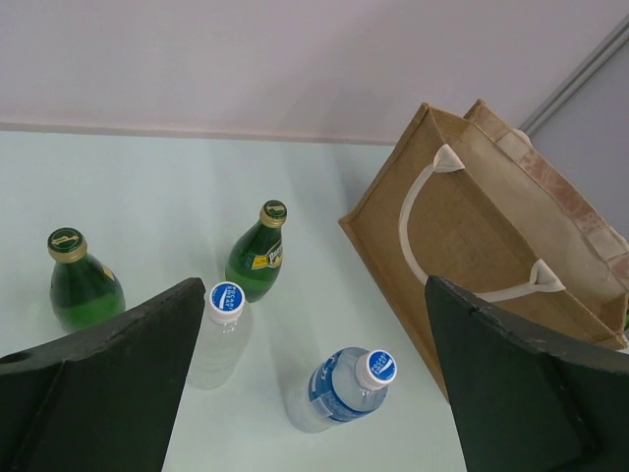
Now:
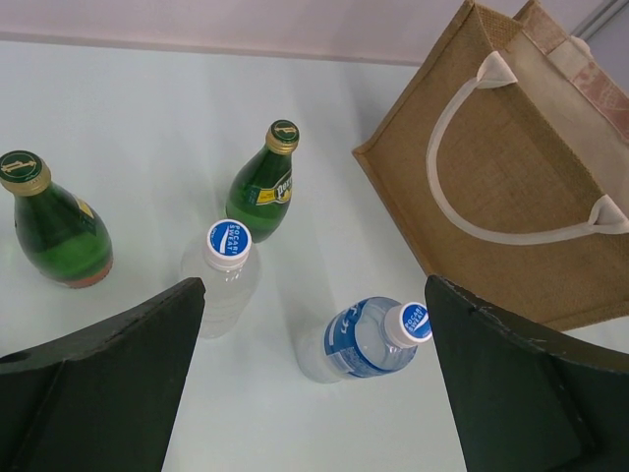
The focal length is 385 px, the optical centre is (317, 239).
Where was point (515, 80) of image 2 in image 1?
[463, 166]
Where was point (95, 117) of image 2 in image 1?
[116, 193]
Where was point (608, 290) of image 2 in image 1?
hidden
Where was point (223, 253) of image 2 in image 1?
[222, 308]
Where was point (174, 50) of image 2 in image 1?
[185, 136]
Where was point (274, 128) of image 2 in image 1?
[266, 207]
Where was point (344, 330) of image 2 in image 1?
[323, 377]
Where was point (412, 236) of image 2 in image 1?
[392, 296]
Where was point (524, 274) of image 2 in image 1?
hidden
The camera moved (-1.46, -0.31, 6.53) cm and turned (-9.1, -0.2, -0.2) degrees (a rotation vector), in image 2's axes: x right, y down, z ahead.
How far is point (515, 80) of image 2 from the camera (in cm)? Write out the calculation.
Match in image 1: (463, 166)
Lens distortion: small
Without the rotation = (463, 166) rotated by (9.1, 0.2, 0.2) degrees = (471, 101)
Parallax in x = 471 - 515 = -44 px
Pixels from centre = 471 - 317 = 154 px
Depth = (focal length * move right - pixels from centre * move ahead) / parallax = (385 * (-1.46) - 154 * 6.53) / (-44) = (-562.1 - 1005.62) / (-44) = -1567.72 / (-44) = 35.6 cm
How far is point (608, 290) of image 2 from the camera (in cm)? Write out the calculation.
Match in image 1: hidden, so can't triangulate
Depth ≈ 35.7 cm
